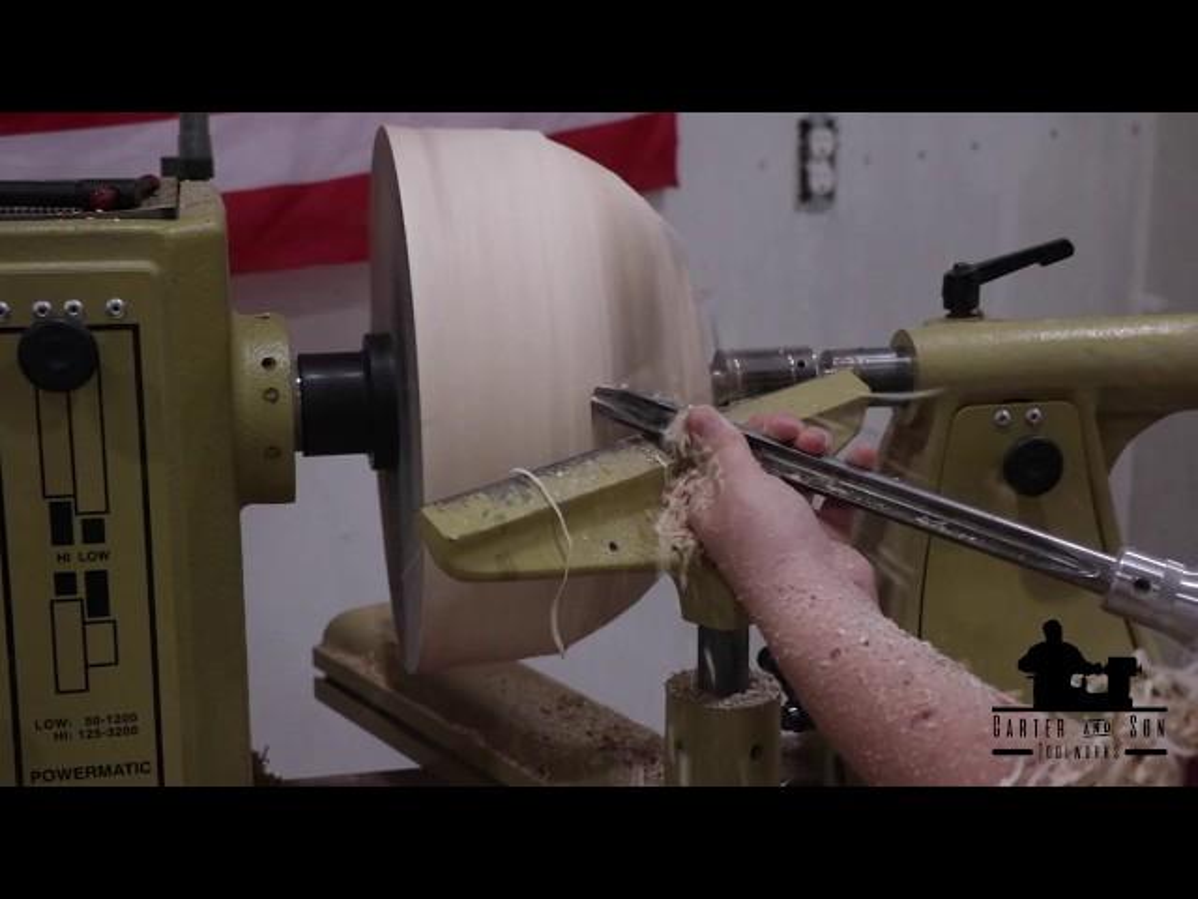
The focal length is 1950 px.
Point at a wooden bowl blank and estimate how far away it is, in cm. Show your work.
Location: (513, 356)
Endpoints: (487, 660), (528, 132)
Apparent size = √((528 - 487)² + (660 - 132)²) = 530 px
Real size ≈ 37.0 cm
Distance from the camera = focal length · real size / apparent size = 1950 · 37.0 / 530 = 136.1 cm
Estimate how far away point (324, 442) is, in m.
1.386
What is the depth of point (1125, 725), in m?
1.111
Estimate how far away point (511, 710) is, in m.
1.585
